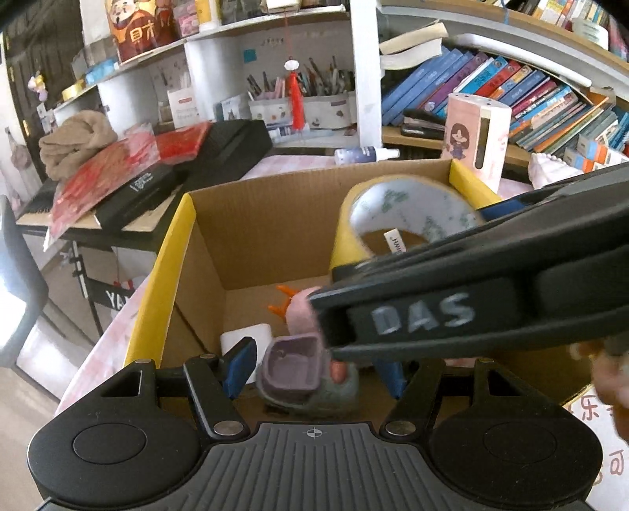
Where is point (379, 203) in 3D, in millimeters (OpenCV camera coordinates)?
(37, -41, 168)

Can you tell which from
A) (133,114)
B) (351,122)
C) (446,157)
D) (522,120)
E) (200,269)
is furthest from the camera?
(133,114)

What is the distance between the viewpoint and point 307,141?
60.3 cm

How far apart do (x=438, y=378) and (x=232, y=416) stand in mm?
61

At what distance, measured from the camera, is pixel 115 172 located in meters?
0.503

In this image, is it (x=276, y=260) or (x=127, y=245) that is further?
(x=127, y=245)

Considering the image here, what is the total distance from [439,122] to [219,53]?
57.2 centimetres

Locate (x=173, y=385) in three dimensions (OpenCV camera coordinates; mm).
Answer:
(-47, 37, 84)

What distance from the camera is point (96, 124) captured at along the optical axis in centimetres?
62.0

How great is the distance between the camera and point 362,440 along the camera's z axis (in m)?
0.056

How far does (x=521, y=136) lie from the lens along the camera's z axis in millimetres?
452

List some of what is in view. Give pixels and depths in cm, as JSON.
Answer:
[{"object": "open cardboard box", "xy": [252, 220], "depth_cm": 24.1}]

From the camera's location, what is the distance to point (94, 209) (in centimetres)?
46.6

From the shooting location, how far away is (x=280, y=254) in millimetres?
268

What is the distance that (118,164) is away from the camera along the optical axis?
1.716 feet

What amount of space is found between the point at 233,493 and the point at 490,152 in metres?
0.357

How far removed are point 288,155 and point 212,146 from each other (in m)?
0.157
